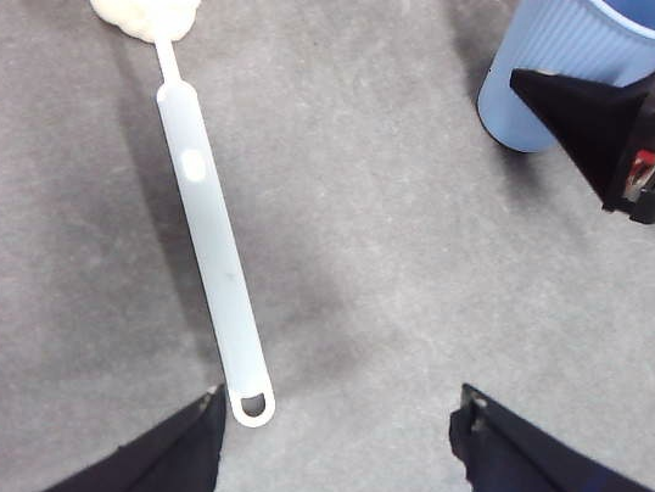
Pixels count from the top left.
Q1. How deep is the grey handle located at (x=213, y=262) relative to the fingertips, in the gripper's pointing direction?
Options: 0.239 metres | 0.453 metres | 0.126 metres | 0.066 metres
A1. 0.126 metres

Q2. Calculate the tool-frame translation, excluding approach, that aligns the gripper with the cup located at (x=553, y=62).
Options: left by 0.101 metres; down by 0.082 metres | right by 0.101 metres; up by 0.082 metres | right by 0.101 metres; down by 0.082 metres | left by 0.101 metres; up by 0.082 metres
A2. right by 0.101 metres; up by 0.082 metres

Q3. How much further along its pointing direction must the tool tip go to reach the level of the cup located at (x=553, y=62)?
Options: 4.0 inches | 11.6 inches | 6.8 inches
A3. 6.8 inches

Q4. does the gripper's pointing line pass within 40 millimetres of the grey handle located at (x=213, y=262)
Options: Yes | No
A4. No

